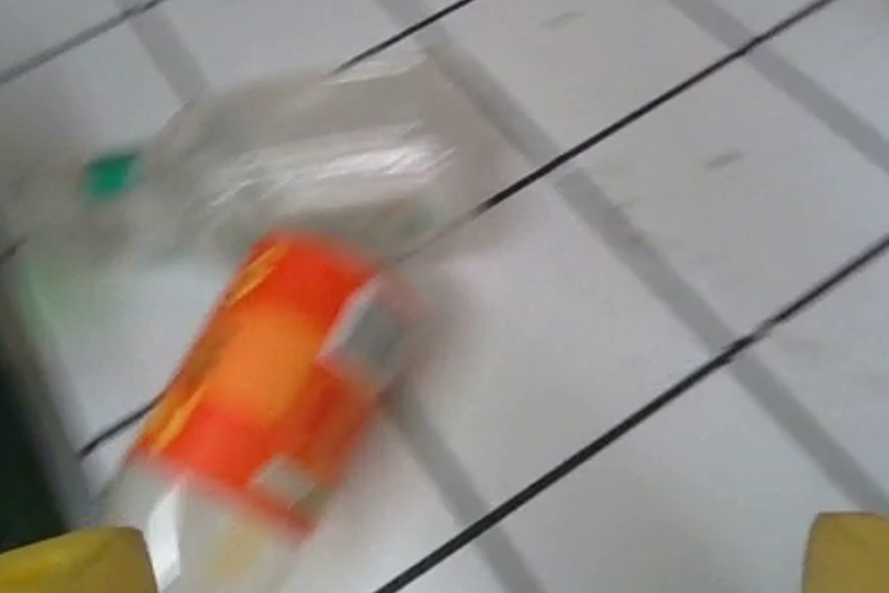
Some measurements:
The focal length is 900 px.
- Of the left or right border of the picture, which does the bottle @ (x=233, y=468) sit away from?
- Right.
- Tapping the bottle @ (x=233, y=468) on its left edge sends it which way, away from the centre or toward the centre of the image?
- Toward the centre.
